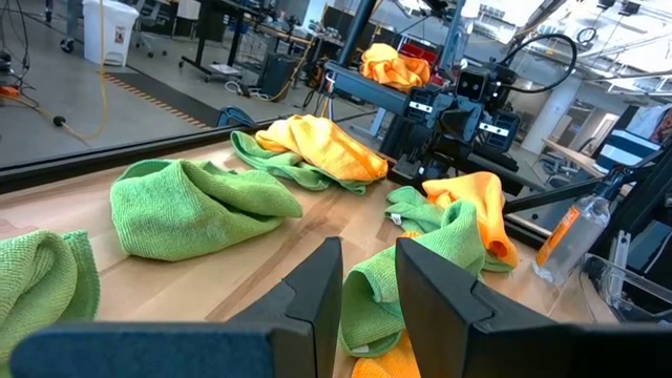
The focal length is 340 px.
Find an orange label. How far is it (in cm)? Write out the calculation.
Position in the image: (570, 216)
Endpoints: (536, 264), (575, 209)
Size in the image = √((575 - 536)² + (264 - 209)²) = 67 px
Actual size ≈ 11.4 cm
Distance = focal length · actual size / size in the image = 340 · 11.4 / 67 = 57.9 cm
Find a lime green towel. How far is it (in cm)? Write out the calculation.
Position in the image: (284, 164)
Endpoints: (233, 144), (363, 195)
Size in the image = √((363 - 233)² + (195 - 144)²) = 140 px
Actual size ≈ 24.3 cm
Distance = focal length · actual size / size in the image = 340 · 24.3 / 140 = 59.0 cm
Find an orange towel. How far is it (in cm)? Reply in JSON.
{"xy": [397, 71], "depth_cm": 108.3}
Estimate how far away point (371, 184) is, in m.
0.682
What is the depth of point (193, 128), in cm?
289.5
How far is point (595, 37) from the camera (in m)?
4.266
